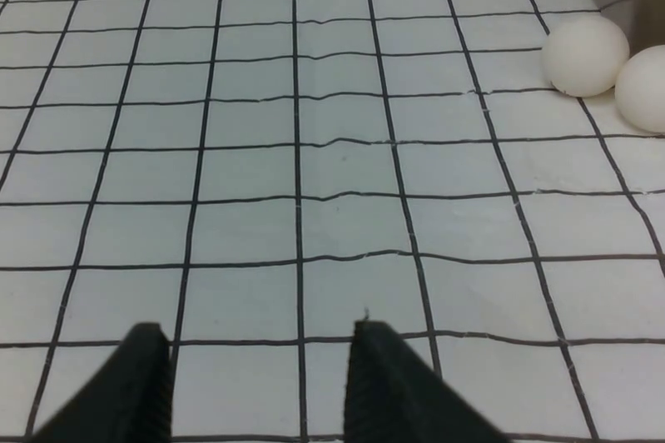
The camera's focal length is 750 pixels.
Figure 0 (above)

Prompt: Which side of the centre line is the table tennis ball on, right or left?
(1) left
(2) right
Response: 2

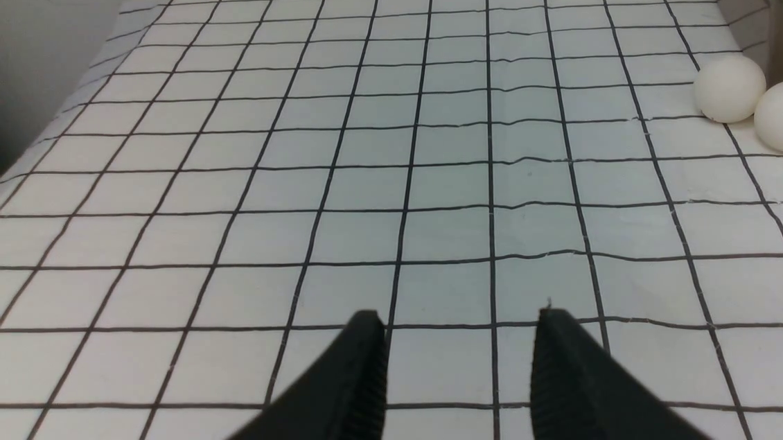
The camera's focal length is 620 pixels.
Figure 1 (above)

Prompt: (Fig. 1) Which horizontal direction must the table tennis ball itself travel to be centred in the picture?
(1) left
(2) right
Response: 1

